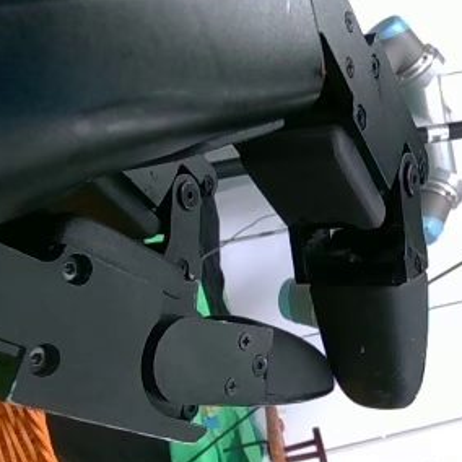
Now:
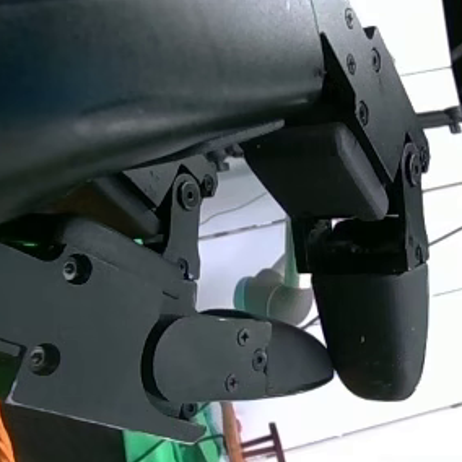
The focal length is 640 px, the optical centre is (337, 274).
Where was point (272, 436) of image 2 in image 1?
[315, 441]
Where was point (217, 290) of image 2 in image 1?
[261, 289]
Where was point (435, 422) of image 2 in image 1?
out of view
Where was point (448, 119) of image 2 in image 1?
out of view
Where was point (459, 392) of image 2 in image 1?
out of view
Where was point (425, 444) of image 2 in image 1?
out of view
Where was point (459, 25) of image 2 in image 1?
out of view
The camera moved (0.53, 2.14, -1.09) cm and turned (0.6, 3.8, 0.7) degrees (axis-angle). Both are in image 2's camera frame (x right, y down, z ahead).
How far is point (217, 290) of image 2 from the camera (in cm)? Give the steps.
Same point in image 1: (261, 289)
Lens distortion: small
With the camera's turn undone = (261, 289) rotated by (-0.6, -3.8, -0.7) degrees = (218, 297)
Parallax in y = 297 - 290 = 7 px, too small to triangulate
Estimated depth ~ 201.8 cm
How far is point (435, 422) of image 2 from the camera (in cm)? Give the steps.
Same point in image 1: out of view, so can't triangulate
Estimated depth ~ 219.3 cm
